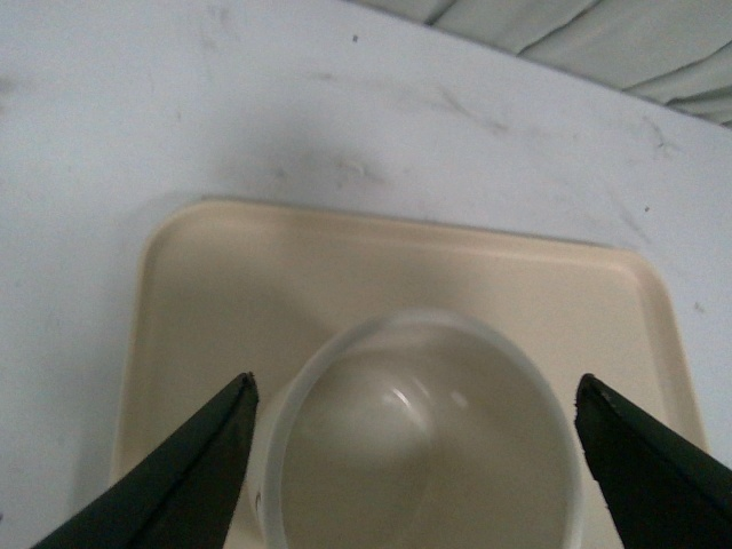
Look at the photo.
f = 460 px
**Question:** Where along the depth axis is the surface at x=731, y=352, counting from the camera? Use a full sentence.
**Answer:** The z-distance from the camera to the surface at x=731, y=352 is 30.3 cm.

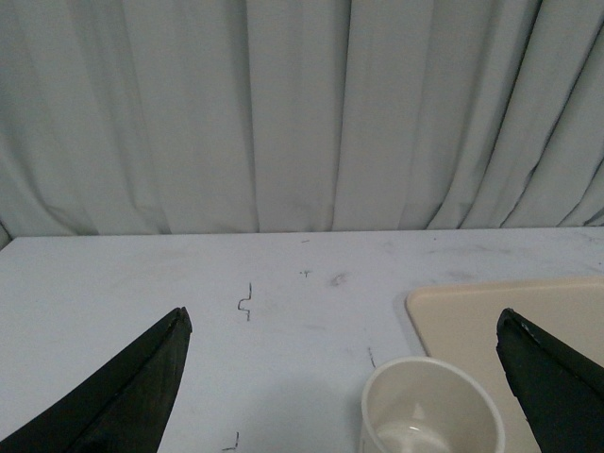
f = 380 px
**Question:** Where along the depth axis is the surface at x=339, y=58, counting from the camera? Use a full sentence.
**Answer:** The z-distance from the camera to the surface at x=339, y=58 is 45.9 cm.

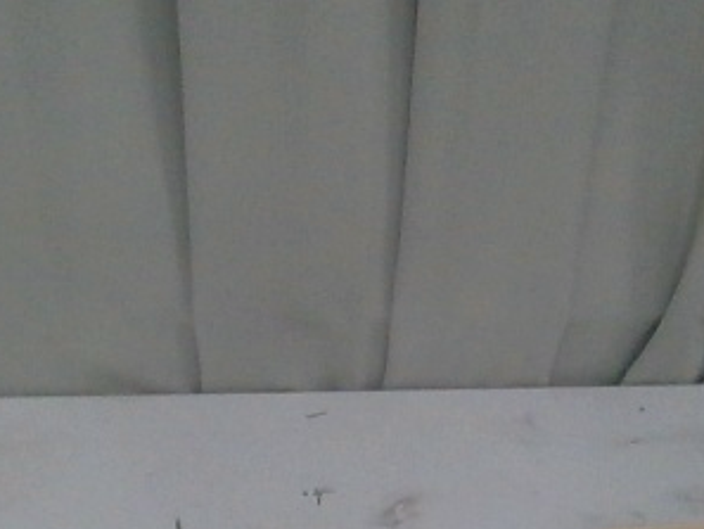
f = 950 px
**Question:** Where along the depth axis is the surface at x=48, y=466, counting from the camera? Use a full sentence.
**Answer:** The z-distance from the camera to the surface at x=48, y=466 is 53.5 cm.

